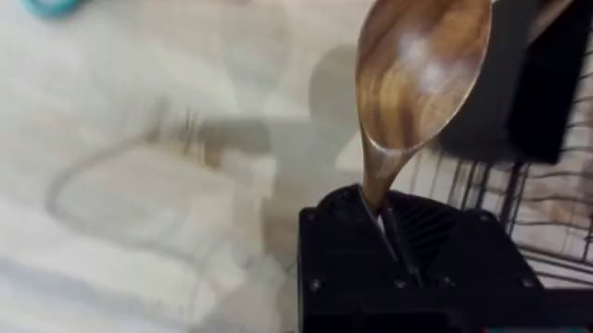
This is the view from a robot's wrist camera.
<question>Work out how far point (195, 207) is from the camera's viewpoint.
(a) 1.413 m
(b) 0.685 m
(c) 0.332 m</question>
<answer>c</answer>
<question>Work out how far point (297, 34) is from the camera's viewpoint.
(a) 0.190 m
(b) 0.106 m
(c) 0.342 m
(d) 0.616 m</question>
<answer>c</answer>
<question>Work out how far the black holder @ (547, 83) is from the camera's viewpoint.
(a) 0.061 m
(b) 0.277 m
(c) 0.130 m</question>
<answer>b</answer>
<question>Work out how far point (521, 241) is from the camera's viewpoint.
(a) 0.406 m
(b) 0.770 m</question>
<answer>a</answer>
<question>Work out how far point (216, 129) is from the camera's viewpoint.
(a) 0.332 m
(b) 0.710 m
(c) 1.518 m</question>
<answer>a</answer>
